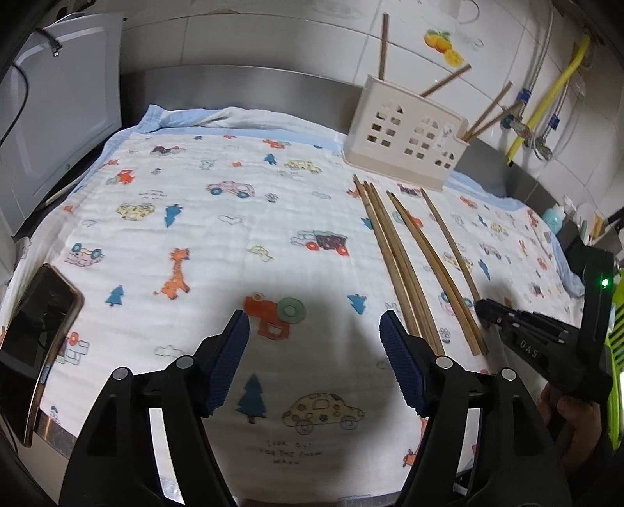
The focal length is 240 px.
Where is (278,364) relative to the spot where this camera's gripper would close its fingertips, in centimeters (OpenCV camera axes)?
(-2.3, 3.8, 1.3)

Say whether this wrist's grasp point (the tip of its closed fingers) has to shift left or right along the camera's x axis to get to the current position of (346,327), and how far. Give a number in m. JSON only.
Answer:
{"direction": "right", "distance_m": 0.024}

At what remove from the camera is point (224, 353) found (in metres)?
0.079

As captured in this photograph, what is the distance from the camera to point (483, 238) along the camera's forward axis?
1.069 feet

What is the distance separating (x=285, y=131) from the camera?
37.6 cm

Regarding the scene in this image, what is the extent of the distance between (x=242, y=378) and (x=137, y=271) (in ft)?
0.391

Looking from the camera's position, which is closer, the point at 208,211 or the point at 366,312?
the point at 366,312

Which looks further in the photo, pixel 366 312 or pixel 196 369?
pixel 366 312

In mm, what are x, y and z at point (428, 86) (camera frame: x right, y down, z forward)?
(229, -333, 357)

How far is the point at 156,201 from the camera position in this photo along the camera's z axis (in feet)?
0.691

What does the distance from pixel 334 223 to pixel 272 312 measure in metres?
0.122

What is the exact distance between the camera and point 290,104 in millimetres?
368

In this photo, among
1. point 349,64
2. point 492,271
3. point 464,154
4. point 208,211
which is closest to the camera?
point 208,211

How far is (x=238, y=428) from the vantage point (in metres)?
0.109

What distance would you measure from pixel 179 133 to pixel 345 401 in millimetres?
427

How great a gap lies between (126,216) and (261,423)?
22.4 centimetres

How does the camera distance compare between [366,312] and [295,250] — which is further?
[295,250]

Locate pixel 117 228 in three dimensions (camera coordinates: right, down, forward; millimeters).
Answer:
(-192, -23, 175)

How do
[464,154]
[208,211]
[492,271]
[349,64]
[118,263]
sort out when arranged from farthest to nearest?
[464,154] > [349,64] > [492,271] > [208,211] > [118,263]

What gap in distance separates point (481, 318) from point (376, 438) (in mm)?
175

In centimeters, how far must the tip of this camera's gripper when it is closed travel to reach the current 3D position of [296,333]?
4.0

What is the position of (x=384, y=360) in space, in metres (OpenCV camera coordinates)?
(0.052, 0.081, 0.161)

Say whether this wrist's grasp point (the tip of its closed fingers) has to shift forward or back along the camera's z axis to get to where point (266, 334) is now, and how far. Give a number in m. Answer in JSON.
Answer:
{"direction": "forward", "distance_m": 0.025}

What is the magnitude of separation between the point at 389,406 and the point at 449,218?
29.5 centimetres

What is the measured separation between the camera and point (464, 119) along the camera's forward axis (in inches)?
12.62

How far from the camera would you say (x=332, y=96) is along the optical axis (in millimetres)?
360

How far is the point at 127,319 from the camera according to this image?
0.129 m
